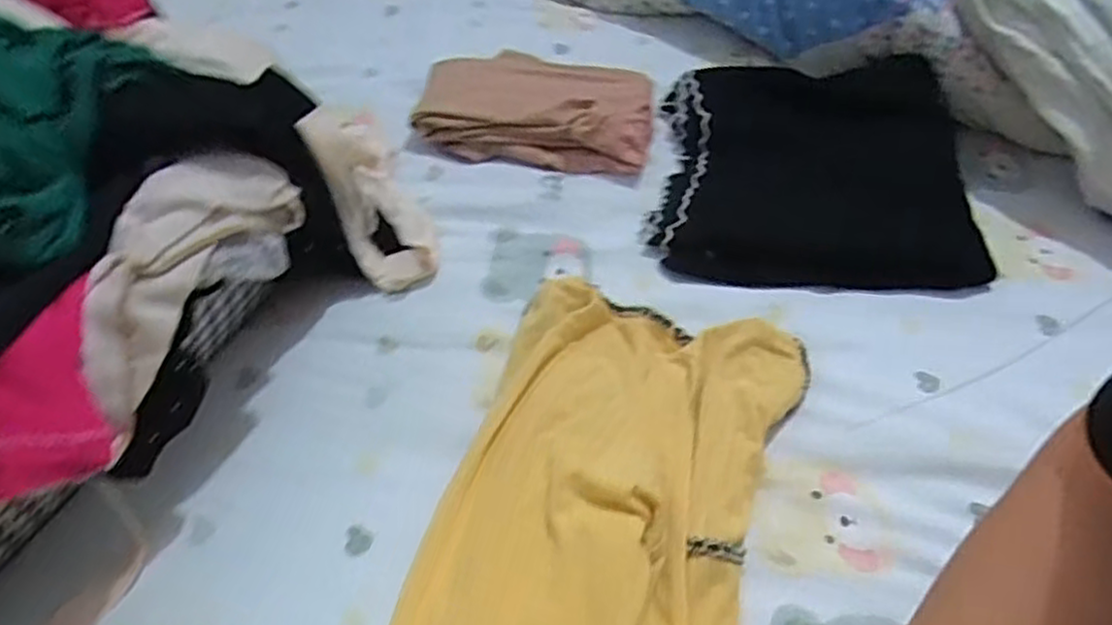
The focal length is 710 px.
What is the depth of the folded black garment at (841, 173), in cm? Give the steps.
Edges: (645, 240), (984, 240)
Real span ≈ 32.1 cm
Span in the image = 984 − 645 = 339 px
Distance = focal length × real span ÷ span in the image = 710 × 32.1 ÷ 339 = 67.2 cm
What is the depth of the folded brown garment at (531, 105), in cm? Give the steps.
Edges: (418, 99), (653, 124)
Real span ≈ 24.8 cm
Span in the image = √((653 − 418)² + (124 − 99)²) = 236 px
Distance = focal length × real span ÷ span in the image = 710 × 24.8 ÷ 236 = 74.6 cm
